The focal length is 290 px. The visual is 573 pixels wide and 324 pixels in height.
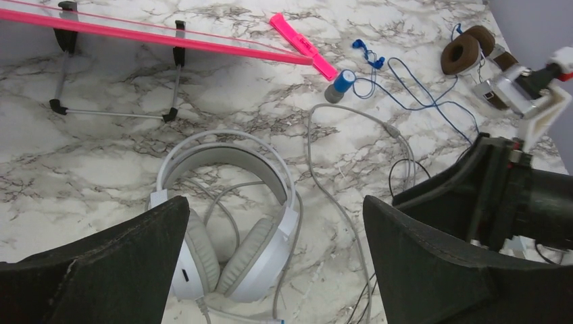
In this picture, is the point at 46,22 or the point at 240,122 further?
the point at 240,122

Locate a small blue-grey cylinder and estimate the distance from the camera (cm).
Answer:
(342, 84), 48.2 cm

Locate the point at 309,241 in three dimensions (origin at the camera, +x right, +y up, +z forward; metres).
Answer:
(0.030, -0.114, 0.438)

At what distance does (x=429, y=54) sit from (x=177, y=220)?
69.0 centimetres

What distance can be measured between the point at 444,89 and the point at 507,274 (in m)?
0.673

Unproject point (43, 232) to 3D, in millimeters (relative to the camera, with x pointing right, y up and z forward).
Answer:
(-295, -81, 347)

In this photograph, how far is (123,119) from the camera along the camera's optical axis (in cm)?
41.5

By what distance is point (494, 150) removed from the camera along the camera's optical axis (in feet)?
0.659

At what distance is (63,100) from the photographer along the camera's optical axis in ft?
1.311

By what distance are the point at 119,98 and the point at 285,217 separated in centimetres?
29.7

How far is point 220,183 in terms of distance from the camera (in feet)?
1.401

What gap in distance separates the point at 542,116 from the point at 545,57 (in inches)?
27.09

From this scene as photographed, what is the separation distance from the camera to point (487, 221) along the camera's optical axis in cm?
21.7

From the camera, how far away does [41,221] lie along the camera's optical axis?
35.0 centimetres

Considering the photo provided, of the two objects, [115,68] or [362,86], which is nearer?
[115,68]

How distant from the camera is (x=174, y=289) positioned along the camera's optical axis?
298mm

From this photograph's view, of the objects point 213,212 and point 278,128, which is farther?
point 278,128

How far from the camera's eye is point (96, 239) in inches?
3.45
